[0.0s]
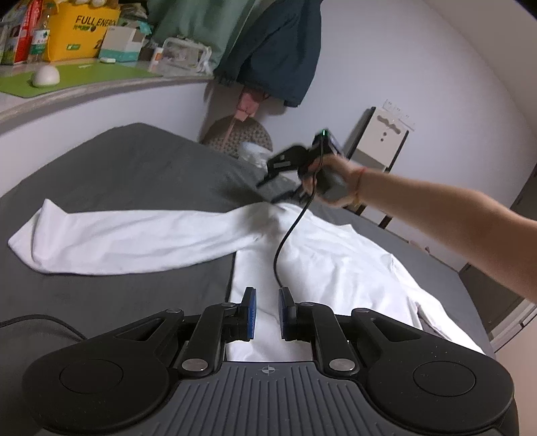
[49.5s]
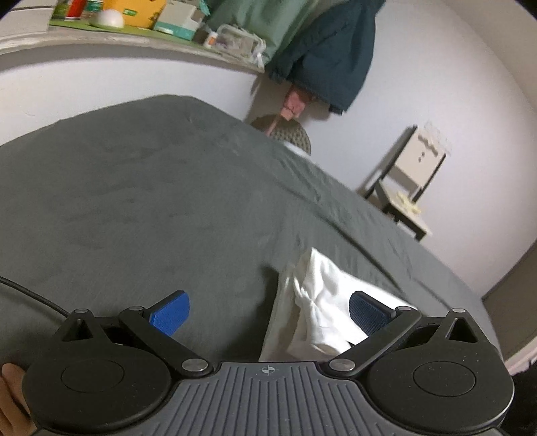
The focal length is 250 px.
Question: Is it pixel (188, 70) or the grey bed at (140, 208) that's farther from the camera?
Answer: pixel (188, 70)

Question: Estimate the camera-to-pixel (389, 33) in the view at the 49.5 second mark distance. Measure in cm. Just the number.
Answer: 115.9

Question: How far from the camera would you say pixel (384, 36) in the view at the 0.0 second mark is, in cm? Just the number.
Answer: 124.7

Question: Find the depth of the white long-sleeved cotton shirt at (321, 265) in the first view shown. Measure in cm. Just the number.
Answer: 47.0

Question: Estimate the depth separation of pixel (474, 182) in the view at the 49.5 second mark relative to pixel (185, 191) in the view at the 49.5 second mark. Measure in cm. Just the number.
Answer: 117.9

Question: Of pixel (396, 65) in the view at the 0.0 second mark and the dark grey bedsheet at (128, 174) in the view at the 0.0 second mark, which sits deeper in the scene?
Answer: pixel (396, 65) in the view at the 0.0 second mark

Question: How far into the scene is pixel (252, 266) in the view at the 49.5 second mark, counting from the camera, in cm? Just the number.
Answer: 30.2

